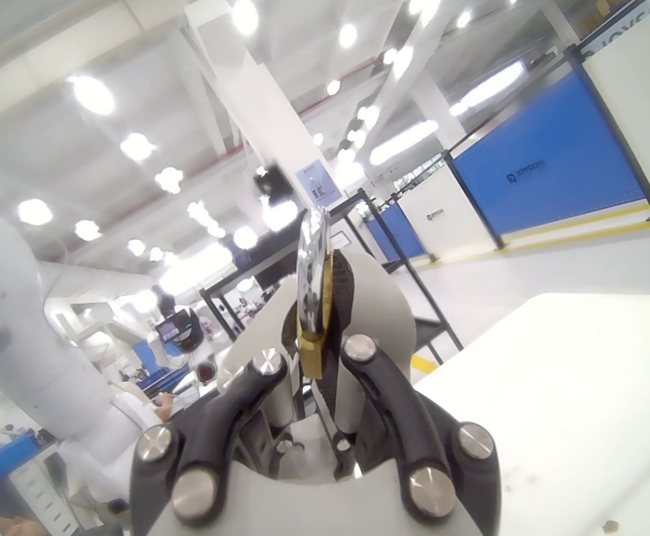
Operator: Camera-to-point at column 643, row 68 range? I need it in meters.
Robot: about 1.44 m
Operator: What distance separates the point at column 648, row 252 from the camera? I need it in meters.
Robot: about 1.53 m
Operator: Of the two, the point at column 171, row 314 and the point at column 430, row 330, which one is farther back?
Robot: the point at column 171, row 314
Operator: What's the 3D distance the point at column 171, row 314 to the point at column 73, row 312? I need it in meters.
Robot: about 5.40 m
Operator: distance the point at column 430, row 330 and the point at column 354, row 68
I need it in meters.
Robot: about 6.09 m
Operator: Let me know the depth of the point at column 354, row 68. I need it in meters.
Robot: about 5.93 m
